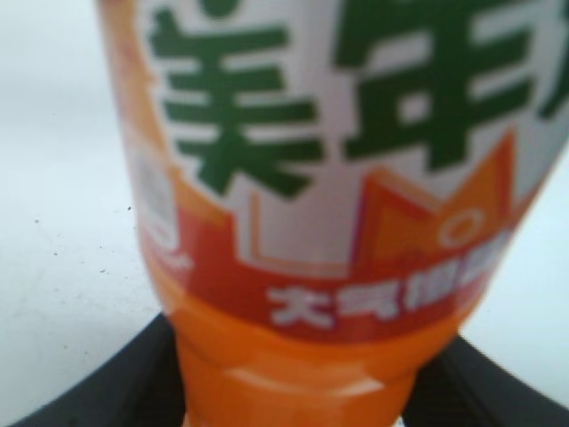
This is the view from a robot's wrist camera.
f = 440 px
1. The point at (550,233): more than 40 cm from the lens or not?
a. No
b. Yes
a
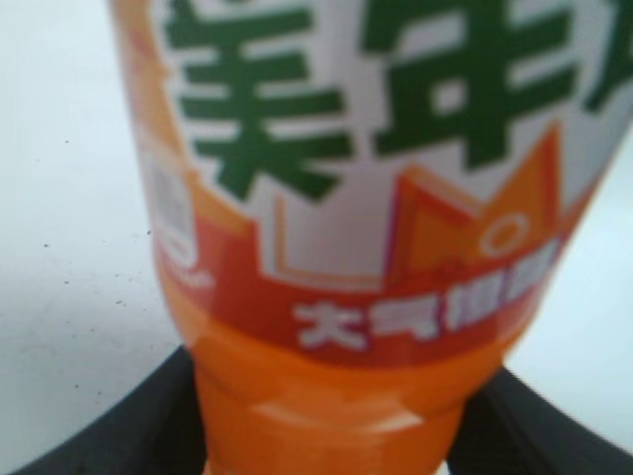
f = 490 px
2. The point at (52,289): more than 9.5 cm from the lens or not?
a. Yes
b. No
a
